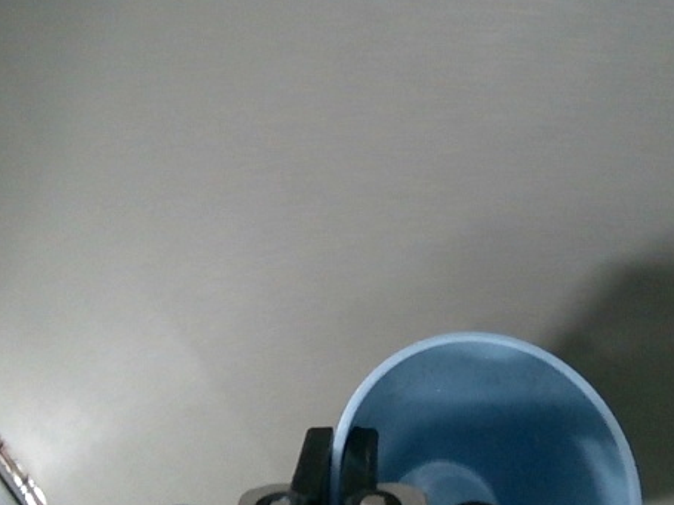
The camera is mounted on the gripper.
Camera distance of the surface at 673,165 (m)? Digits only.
0.163

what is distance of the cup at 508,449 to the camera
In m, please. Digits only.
0.173

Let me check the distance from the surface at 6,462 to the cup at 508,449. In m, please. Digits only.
0.972

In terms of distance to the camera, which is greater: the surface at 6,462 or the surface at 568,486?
surface at 6,462

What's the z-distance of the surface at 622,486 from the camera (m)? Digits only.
0.135

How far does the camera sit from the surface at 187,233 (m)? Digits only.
0.350

